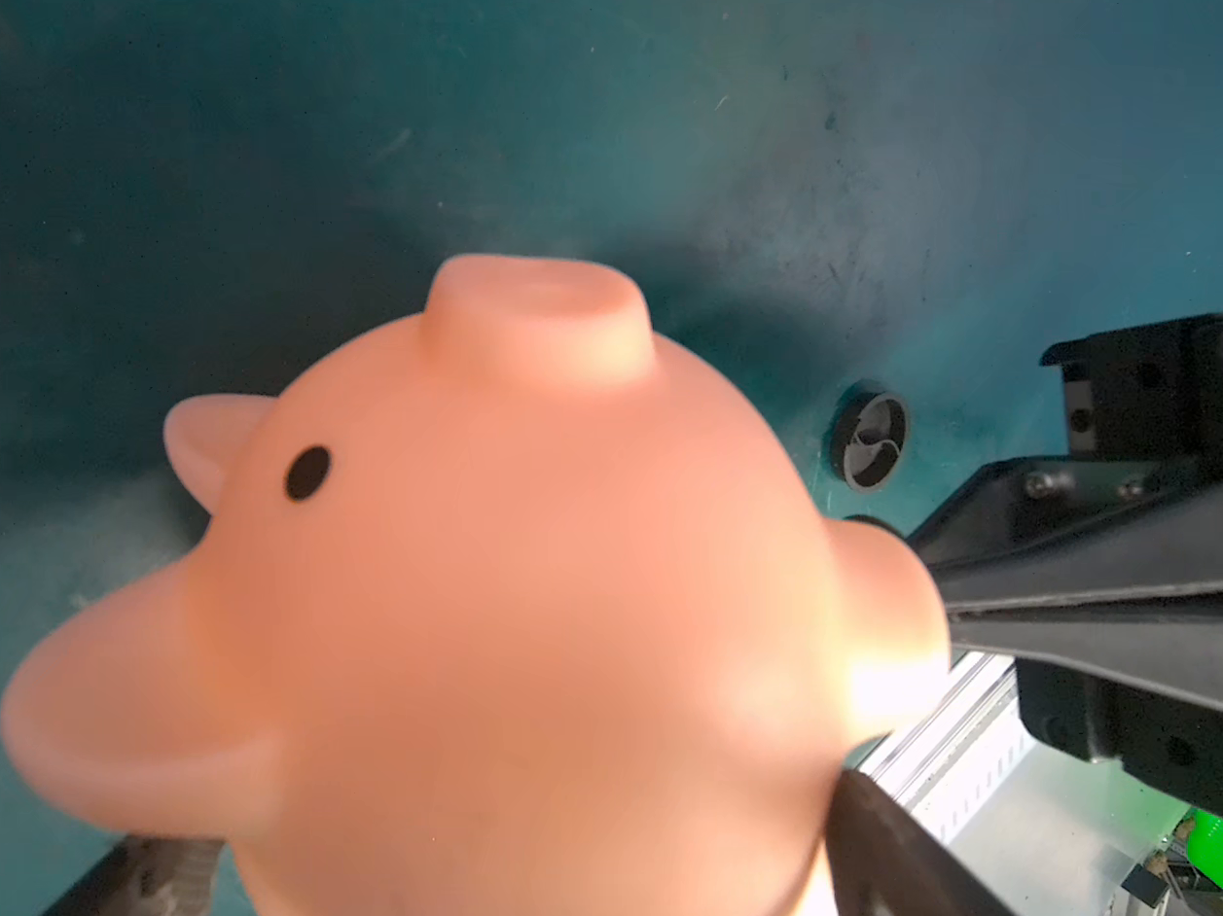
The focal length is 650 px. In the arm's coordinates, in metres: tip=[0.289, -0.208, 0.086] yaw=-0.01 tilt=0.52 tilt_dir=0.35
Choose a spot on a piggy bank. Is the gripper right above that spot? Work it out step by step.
Piggy bank: at (514, 662)
Spot straight below the gripper: (521, 761)
Gap right in the image ≈ -0.008 m
Gap up in the image ≈ 0.029 m
Image right, in the arm's axes = (cos(yaw), sin(yaw)) = (cos(-0.01), sin(-0.01)) = (1.000, -0.010)
Image up, in the arm's axes = (-sin(yaw), cos(yaw)) = (0.010, 1.000)
Move = gap right * image right + gap up * image up = -0.008 * (1.000, -0.010) + 0.029 * (0.010, 1.000) = (-0.008, 0.029) m
Target = tip + move = (0.289, -0.208) + (-0.008, 0.029) = (0.281, -0.179) m
Length of the move = sqrt((-0.008)^2 + 0.029^2) = 0.030 m
Lined up (within 0.02 m)? 0.030 >= 0.02, so no
